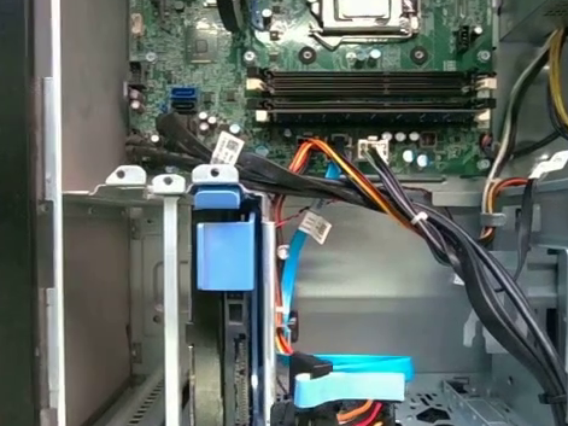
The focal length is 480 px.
Of the spot at column 98, row 322 and the spot at column 309, row 75, the one nearer the lens is the spot at column 98, row 322.
The 3D distance between the spot at column 311, row 322 and the spot at column 226, row 169 comes to 19.0 centimeters.
The real-world distance between the spot at column 98, row 322 and the spot at column 309, row 75 is approximately 20.3 centimeters.
Between the spot at column 0, row 71 and the spot at column 533, row 229, the one more in the foreground is the spot at column 0, row 71.
A straight line from the spot at column 0, row 71 to the spot at column 209, row 221 would be 9.0 centimeters long.
Of the spot at column 209, row 221 and the spot at column 311, row 322, the camera is farther from the spot at column 311, row 322.
Along the camera's viewing axis, the spot at column 226, row 169 is 18.4 centimeters out.
